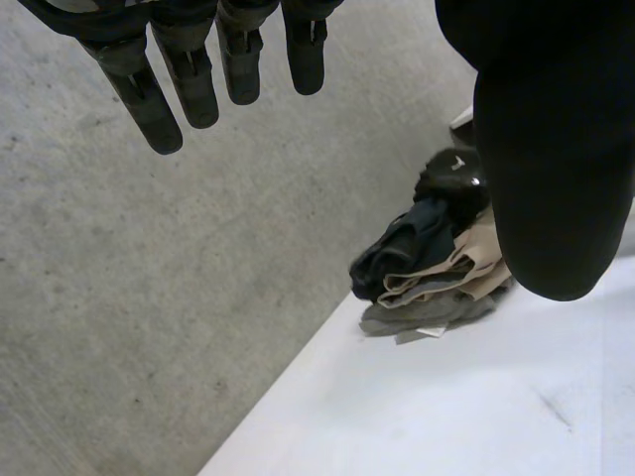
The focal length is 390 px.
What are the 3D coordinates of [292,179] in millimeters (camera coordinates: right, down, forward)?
(-63, -147, 935)

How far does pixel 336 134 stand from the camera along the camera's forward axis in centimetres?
110.7

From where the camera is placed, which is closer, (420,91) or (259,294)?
(259,294)

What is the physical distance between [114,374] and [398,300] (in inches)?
17.13

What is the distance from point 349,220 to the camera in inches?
40.84

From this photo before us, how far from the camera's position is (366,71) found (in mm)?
1321

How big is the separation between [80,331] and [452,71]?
192.1 cm

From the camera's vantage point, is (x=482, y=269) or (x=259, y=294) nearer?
(x=482, y=269)

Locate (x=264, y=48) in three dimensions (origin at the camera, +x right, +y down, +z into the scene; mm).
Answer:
(-140, -502, 1005)

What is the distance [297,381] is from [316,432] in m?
0.177

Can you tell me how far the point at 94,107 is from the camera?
665mm

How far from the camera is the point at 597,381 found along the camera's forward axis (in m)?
0.345

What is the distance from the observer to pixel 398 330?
0.612 m

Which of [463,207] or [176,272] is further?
[176,272]

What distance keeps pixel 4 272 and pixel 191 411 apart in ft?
1.111

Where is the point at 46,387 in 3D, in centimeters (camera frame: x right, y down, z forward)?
(-36.3, 19.5, 51.5)

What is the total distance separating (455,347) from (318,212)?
537mm

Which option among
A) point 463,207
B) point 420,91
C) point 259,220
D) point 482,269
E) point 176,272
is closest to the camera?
point 482,269

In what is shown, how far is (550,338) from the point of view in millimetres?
424

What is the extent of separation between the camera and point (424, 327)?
57.4 cm

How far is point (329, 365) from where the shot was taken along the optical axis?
67.1 centimetres

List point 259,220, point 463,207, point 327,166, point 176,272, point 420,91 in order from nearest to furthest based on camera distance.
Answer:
point 463,207
point 176,272
point 259,220
point 327,166
point 420,91

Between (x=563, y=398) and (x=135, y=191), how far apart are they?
0.667 m
